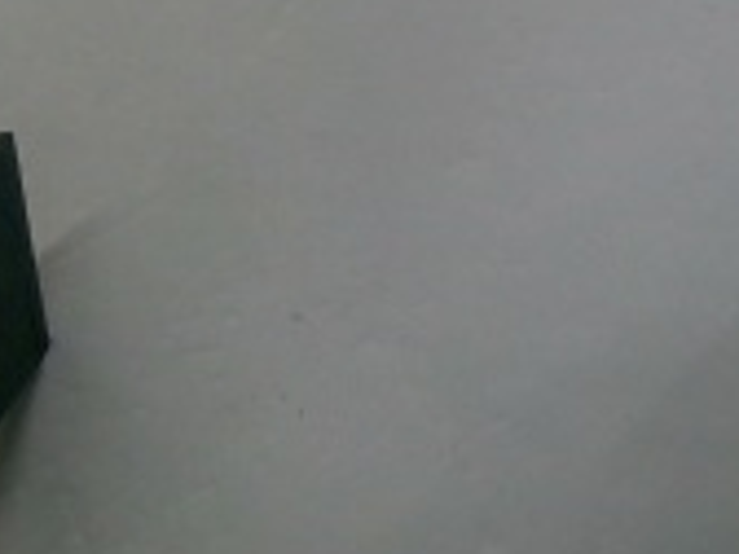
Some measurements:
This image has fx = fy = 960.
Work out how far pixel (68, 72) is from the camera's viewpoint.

11.0 centimetres

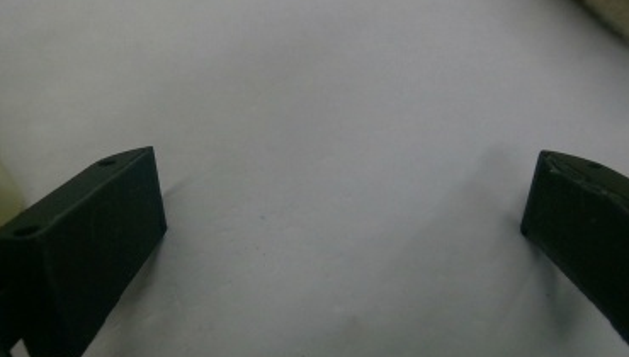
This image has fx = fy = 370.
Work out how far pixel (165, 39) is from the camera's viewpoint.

12.1 centimetres

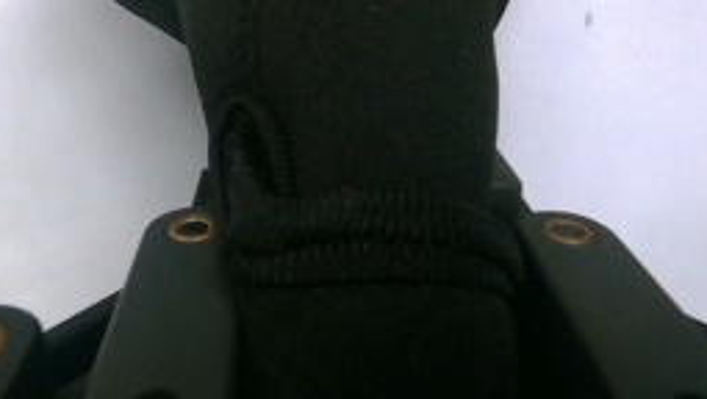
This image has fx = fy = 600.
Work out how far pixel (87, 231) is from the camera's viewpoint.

14.2 centimetres

